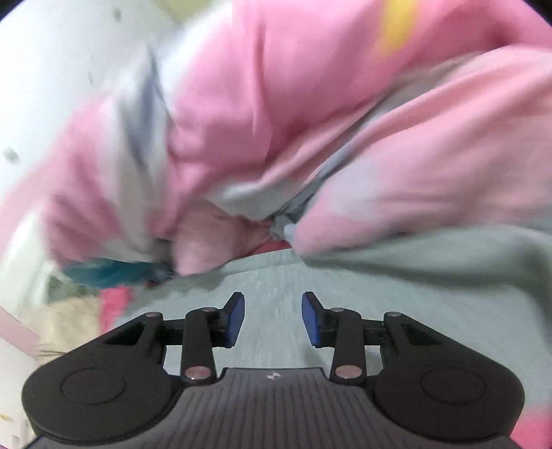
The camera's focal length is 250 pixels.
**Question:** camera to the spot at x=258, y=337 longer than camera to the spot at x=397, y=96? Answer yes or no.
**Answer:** Yes.

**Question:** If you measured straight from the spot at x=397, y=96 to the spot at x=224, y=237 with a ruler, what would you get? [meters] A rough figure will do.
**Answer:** 0.28

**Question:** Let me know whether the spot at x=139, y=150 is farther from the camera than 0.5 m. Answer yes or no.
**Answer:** No.

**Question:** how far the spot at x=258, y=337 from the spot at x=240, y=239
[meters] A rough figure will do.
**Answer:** 0.15

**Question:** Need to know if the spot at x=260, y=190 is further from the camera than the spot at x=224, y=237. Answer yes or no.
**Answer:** No.

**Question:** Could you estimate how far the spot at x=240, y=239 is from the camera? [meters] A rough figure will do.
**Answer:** 0.38

